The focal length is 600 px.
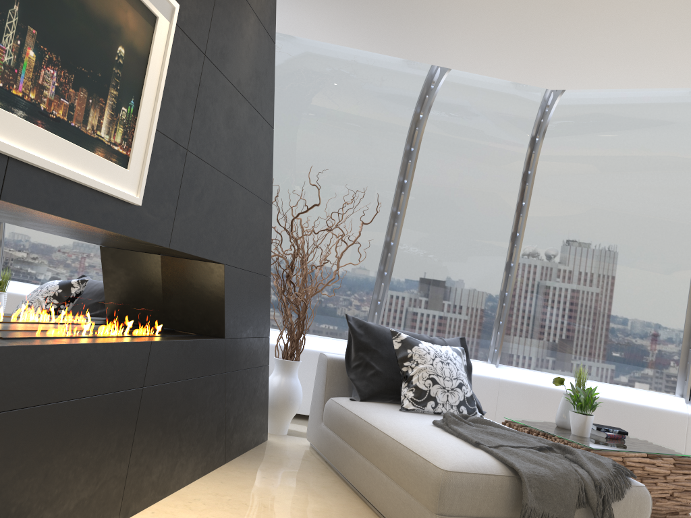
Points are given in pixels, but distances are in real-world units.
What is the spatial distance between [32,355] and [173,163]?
99cm

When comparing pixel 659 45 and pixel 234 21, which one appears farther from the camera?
pixel 659 45

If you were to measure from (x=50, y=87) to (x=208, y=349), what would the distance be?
1689 millimetres

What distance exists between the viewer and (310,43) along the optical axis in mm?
4994

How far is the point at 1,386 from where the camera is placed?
172 centimetres

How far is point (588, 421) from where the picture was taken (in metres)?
4.10

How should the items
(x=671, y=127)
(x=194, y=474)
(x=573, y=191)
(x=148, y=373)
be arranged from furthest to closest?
(x=573, y=191) > (x=671, y=127) > (x=194, y=474) > (x=148, y=373)

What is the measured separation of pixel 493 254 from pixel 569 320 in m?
0.95

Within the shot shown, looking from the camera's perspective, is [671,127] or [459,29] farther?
[671,127]

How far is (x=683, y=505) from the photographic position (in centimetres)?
400

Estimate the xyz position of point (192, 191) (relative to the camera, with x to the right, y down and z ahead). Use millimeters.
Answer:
(-692, -304, 2708)

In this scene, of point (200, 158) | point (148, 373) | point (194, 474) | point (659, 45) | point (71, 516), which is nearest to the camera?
point (71, 516)

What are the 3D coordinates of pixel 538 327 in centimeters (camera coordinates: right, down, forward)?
(190, 67, 590)

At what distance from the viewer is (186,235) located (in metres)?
2.71

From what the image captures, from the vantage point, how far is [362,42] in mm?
4223

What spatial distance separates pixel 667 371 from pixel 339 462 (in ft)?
11.4

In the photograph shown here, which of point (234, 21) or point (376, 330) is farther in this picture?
point (376, 330)

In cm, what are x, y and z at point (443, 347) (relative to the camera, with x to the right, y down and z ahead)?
(67, 61, 411)

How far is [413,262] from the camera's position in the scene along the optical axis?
5833mm

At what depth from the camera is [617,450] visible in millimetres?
3767

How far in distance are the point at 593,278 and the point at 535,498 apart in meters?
3.49

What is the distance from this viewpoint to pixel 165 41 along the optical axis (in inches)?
90.3

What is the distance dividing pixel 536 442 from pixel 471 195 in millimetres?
3114
